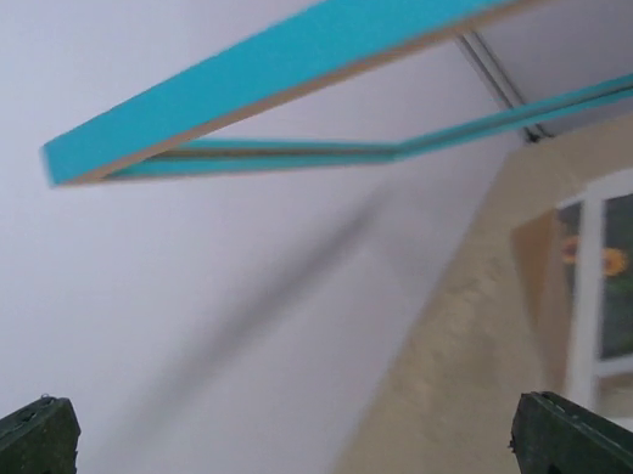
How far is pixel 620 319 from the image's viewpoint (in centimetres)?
48.1

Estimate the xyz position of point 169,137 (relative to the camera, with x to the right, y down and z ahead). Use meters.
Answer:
(-0.059, -0.039, 0.188)

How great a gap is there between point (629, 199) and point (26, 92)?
2.244ft

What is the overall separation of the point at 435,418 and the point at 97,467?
0.37m

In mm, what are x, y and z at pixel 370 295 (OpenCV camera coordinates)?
(75, 84, 673)

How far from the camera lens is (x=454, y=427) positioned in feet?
1.71

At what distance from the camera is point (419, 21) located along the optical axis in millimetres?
140

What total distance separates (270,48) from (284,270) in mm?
451

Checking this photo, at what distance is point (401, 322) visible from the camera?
69.9 centimetres

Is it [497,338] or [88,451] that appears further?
[497,338]

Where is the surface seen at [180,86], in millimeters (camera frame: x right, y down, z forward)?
(-52, -57, 181)

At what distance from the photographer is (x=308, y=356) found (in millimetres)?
604

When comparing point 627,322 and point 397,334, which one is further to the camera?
point 397,334

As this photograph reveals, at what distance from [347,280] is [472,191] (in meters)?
0.31

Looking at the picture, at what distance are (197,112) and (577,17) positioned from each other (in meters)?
0.77

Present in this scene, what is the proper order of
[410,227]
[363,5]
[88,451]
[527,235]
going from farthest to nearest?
[410,227], [527,235], [88,451], [363,5]

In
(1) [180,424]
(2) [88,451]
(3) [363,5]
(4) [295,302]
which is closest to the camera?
(3) [363,5]

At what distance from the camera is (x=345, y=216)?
664 mm

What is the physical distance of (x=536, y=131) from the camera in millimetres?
904

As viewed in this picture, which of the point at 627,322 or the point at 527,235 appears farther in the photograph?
the point at 527,235

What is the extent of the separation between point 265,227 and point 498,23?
0.54 meters

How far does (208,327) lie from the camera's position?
535mm

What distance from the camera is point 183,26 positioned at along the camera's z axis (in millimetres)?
560
